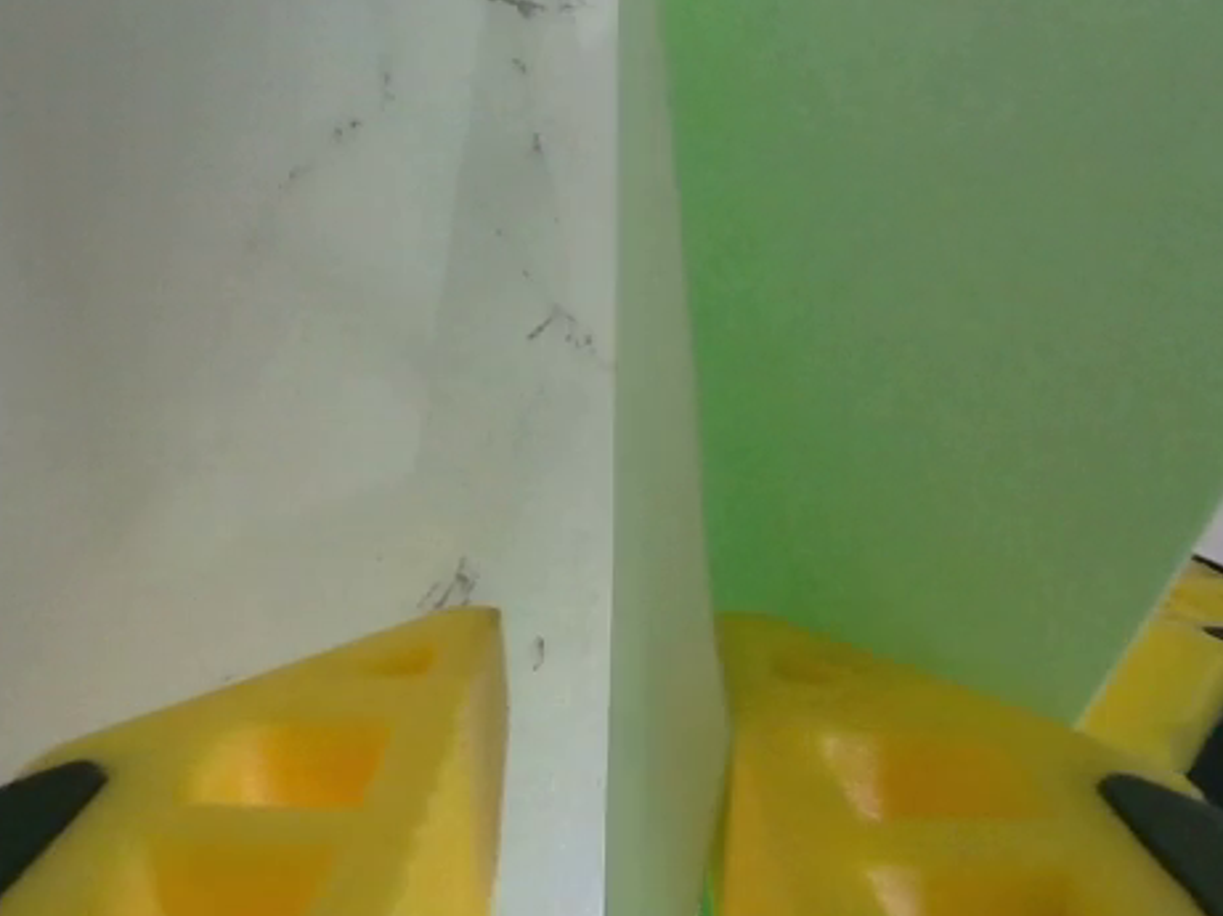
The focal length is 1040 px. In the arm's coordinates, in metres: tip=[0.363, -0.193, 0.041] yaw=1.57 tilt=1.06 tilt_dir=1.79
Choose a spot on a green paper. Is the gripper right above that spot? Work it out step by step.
Green paper: at (1059, 94)
Going straight down, the gripper lands at: (355, 572)
Error right in the picture ≈ 0.011 m
Error up in the picture ≈ 0.052 m
Picture right, in the arm's axes = (cos(yaw), sin(yaw)) = (cos(1.57), sin(1.57)) = (0.001, 1.000)
Picture up, in the arm's axes = (-sin(yaw), cos(yaw)) = (-1.000, 0.001)
Move = error right × picture right + error up × picture up = 0.011 × (0.001, 1.000) + 0.052 × (-1.000, 0.001) = (-0.052, 0.011) m
Goal = tip + move = (0.363, -0.193) + (-0.052, 0.011) = (0.311, -0.182) m
Length of the move = √((-0.052)² + 0.011²) = 0.053 m
Lined up (within 0.02 m)? 0.053 ≥ 0.02, so no
